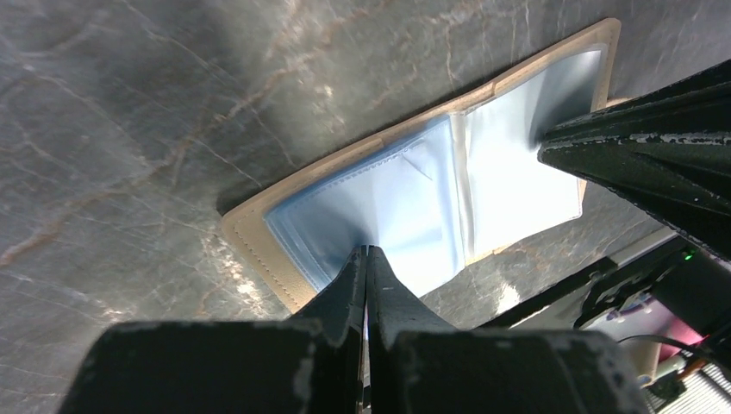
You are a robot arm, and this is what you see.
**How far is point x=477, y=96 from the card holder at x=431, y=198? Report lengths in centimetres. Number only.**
4.3

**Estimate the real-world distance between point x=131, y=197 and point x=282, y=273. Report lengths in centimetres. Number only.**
6.0

